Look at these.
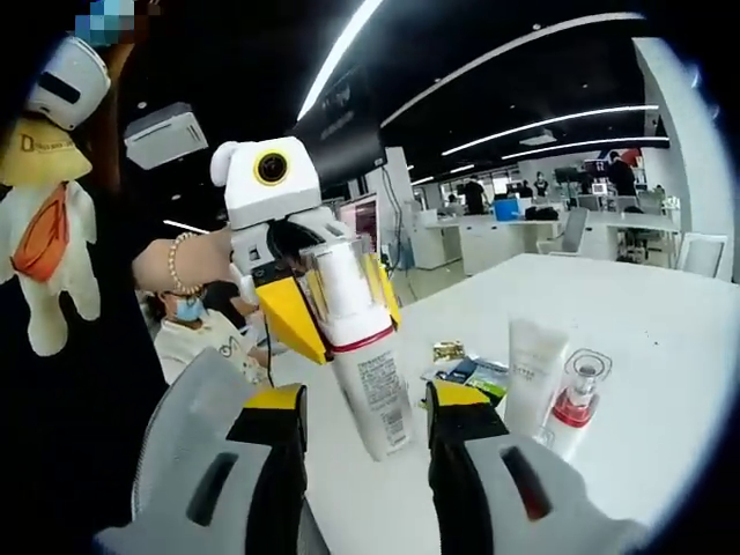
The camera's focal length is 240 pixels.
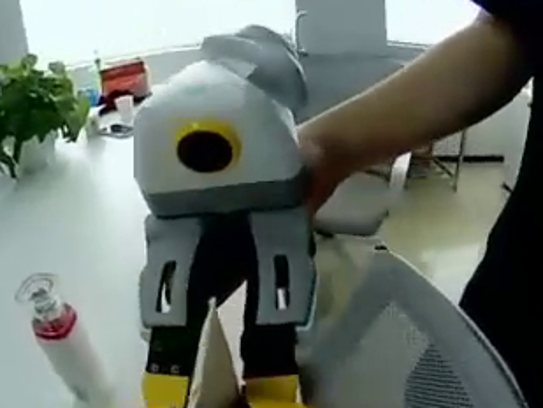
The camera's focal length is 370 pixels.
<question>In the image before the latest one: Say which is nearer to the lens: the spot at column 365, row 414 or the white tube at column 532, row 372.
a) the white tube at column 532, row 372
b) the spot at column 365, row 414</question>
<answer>b</answer>
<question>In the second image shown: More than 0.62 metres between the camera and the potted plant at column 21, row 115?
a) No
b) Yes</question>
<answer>b</answer>
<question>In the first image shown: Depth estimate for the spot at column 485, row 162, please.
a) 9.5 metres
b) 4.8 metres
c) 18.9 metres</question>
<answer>b</answer>
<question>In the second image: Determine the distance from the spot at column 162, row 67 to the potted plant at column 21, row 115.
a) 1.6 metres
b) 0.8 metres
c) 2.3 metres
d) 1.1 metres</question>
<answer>a</answer>
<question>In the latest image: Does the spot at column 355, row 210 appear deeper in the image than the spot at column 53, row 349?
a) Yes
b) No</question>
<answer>a</answer>
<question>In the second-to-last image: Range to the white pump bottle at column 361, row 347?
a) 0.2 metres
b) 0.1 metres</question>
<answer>b</answer>
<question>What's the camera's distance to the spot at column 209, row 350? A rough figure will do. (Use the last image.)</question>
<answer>0.1 metres</answer>
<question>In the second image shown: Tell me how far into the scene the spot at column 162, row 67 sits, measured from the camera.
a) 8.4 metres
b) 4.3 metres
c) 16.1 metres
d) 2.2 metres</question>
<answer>d</answer>
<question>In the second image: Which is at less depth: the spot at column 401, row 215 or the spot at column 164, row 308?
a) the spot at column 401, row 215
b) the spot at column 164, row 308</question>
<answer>b</answer>
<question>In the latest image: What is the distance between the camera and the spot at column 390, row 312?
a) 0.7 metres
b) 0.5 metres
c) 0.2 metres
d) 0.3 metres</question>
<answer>d</answer>
